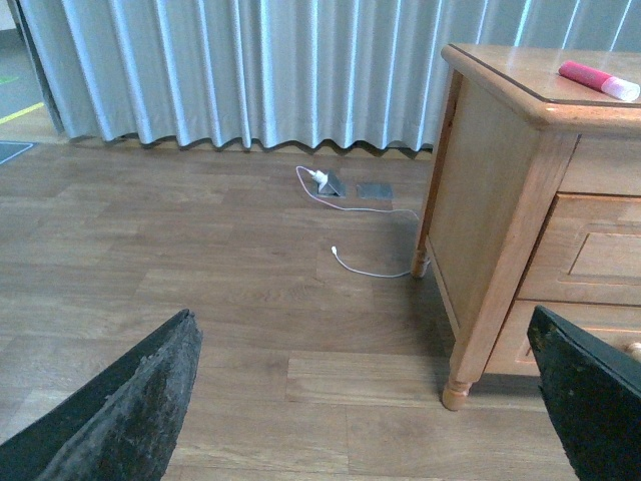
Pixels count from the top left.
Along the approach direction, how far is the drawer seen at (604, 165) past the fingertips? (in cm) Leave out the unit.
31.8
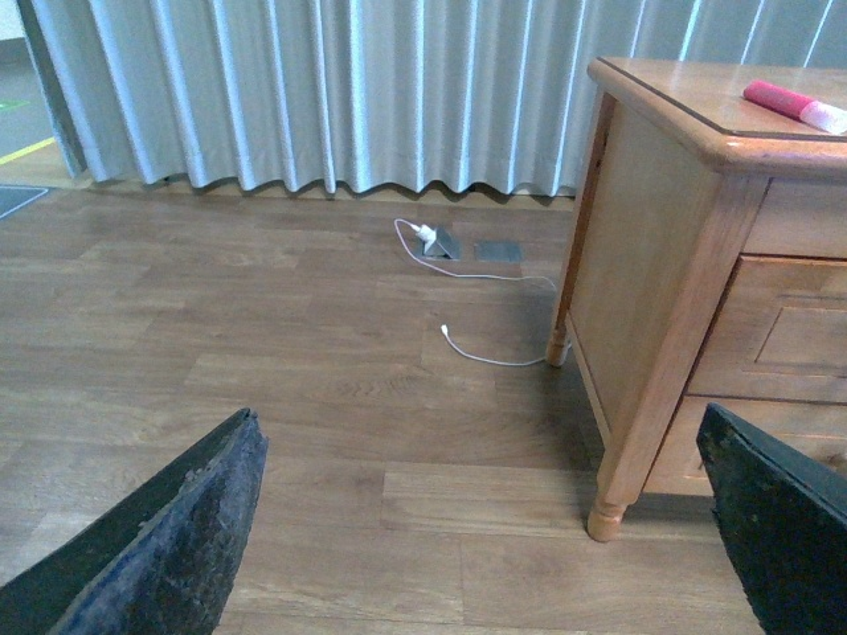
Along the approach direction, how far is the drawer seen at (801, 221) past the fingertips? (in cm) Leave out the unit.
31.9
